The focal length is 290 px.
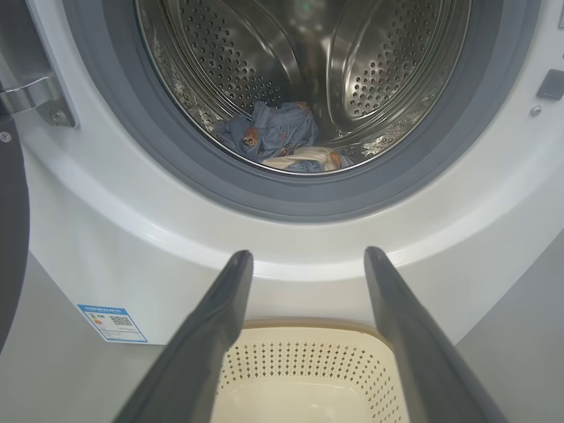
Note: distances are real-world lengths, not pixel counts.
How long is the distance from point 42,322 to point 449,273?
668 millimetres

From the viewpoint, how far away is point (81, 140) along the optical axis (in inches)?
9.85

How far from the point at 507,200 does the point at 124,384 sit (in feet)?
1.893

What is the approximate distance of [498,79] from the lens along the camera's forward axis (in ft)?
0.639

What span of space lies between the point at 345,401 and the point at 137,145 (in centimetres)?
45.4

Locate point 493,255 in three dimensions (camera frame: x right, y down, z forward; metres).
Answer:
(0.240, 0.051, 0.302)

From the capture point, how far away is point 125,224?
0.301 meters

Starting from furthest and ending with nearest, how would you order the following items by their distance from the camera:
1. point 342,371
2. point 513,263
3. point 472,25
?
point 342,371 > point 513,263 > point 472,25

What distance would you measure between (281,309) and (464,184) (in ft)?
0.888

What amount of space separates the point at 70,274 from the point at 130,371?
0.208 metres

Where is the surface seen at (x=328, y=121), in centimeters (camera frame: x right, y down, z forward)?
(8.8, -16.9, 53.8)

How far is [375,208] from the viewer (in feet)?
0.960

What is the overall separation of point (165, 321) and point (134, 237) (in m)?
0.181

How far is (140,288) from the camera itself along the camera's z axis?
0.377 metres

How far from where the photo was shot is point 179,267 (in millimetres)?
339

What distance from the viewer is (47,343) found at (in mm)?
513

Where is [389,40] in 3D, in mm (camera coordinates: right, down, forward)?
(172, -276, 438)

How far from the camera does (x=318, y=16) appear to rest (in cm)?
45.1

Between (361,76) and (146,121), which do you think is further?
(361,76)

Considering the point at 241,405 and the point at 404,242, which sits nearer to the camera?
the point at 404,242

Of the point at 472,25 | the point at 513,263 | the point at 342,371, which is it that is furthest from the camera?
the point at 342,371

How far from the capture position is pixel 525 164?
24.0 cm
